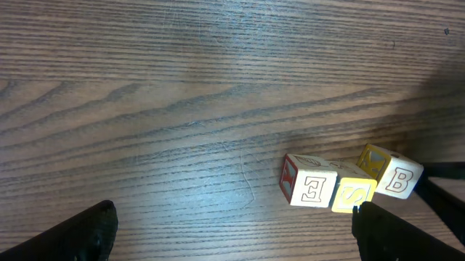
Operator: From this vantage point, how far off is the pale wooden block near <307, 181> in cm? No need to be exact. Format: JSON
Robot: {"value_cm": 17}
Operator: Test: the pale wooden block near <307, 181> width greater than 2.2 centimeters? Format: JSON
Robot: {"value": true}
